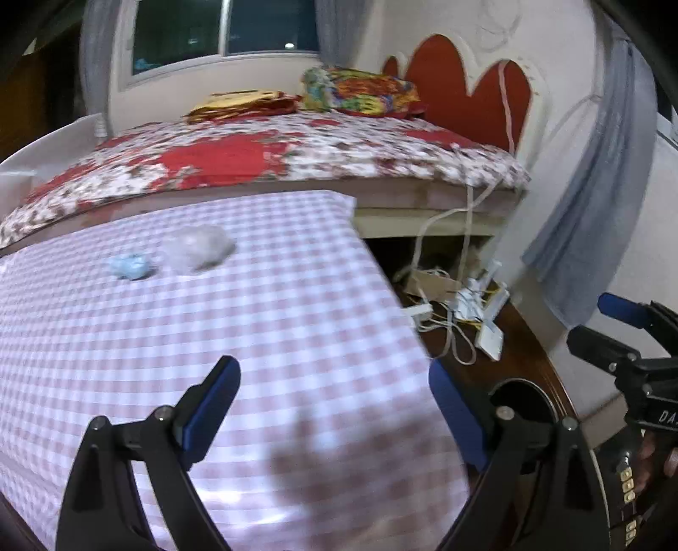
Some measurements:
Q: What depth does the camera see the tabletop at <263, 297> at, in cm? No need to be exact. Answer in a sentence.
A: From where the picture was taken, the tabletop at <263, 297> is about 30 cm away.
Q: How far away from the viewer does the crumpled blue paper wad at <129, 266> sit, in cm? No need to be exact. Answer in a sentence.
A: From where the picture was taken, the crumpled blue paper wad at <129, 266> is about 29 cm away.
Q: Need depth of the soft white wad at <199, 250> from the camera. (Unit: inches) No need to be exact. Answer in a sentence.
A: The camera is separated from the soft white wad at <199, 250> by 12 in.
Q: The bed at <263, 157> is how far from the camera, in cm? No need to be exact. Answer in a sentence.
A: The z-distance from the camera to the bed at <263, 157> is 50 cm.
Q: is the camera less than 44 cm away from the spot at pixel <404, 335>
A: yes
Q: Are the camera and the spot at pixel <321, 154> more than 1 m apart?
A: no
